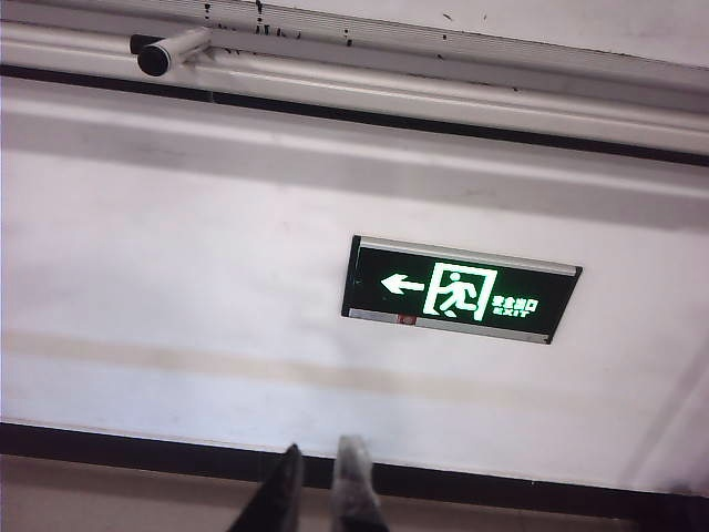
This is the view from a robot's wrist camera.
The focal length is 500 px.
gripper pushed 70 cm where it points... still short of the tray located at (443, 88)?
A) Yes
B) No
B) No

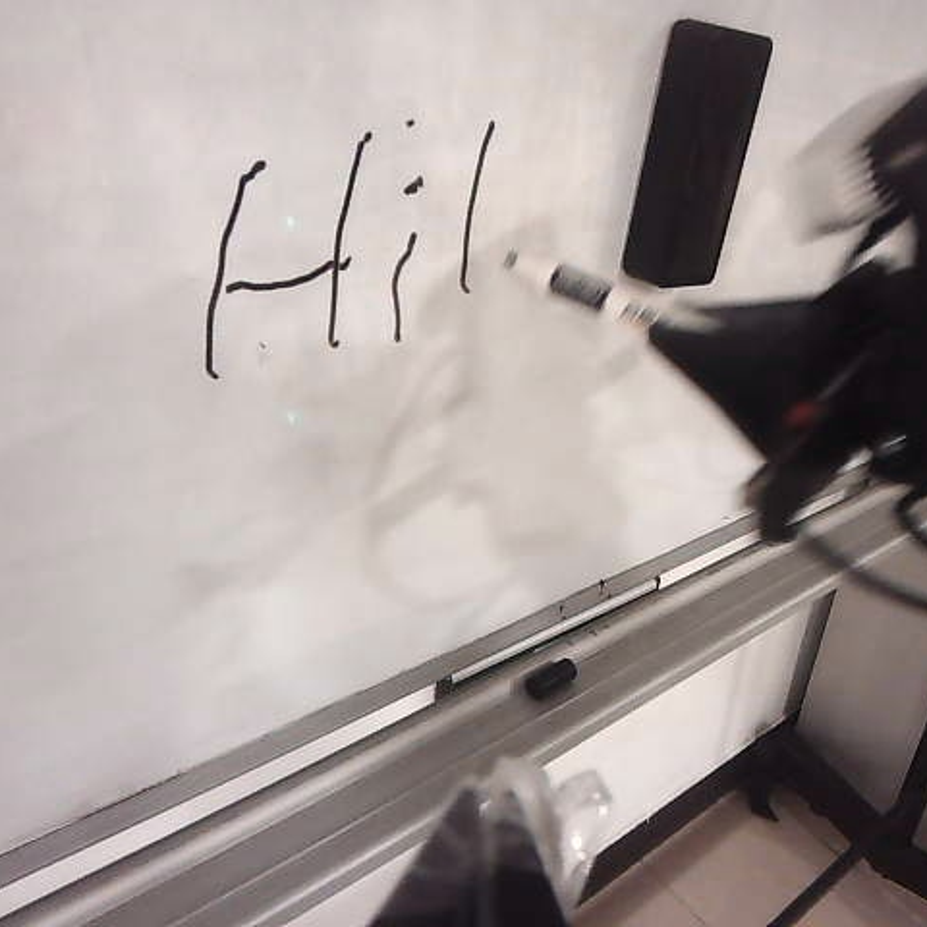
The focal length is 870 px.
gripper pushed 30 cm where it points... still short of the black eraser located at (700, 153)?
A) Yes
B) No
A) Yes

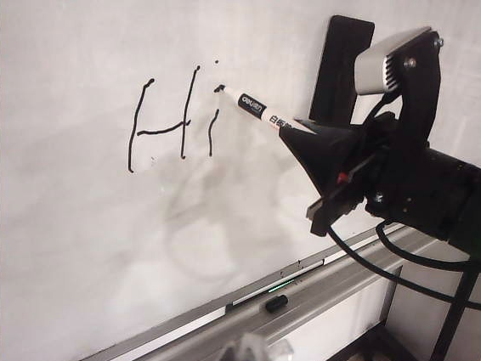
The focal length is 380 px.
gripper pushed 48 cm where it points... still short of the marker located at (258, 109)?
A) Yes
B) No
B) No

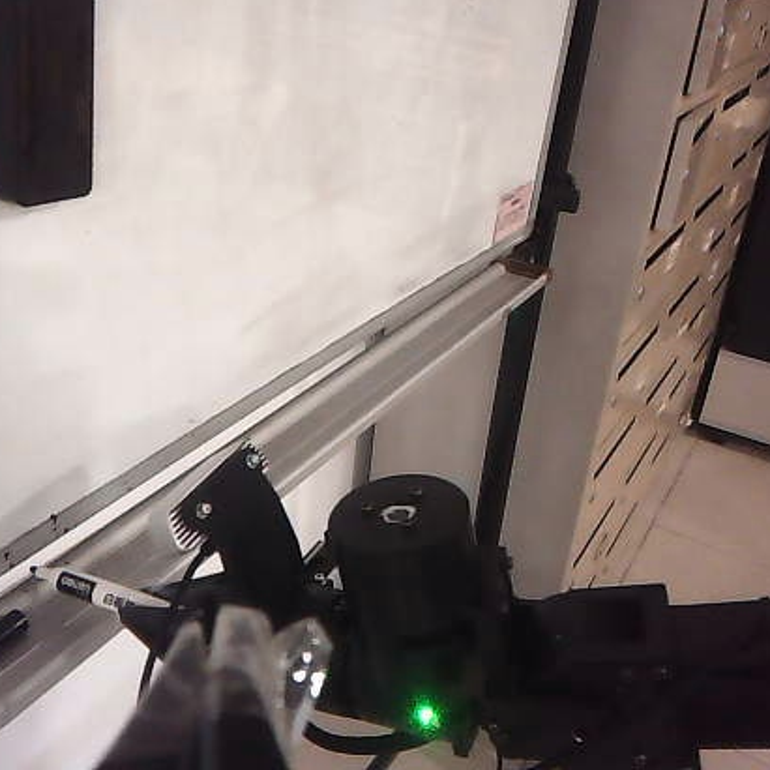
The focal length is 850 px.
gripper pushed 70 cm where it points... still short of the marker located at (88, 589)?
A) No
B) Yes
A) No

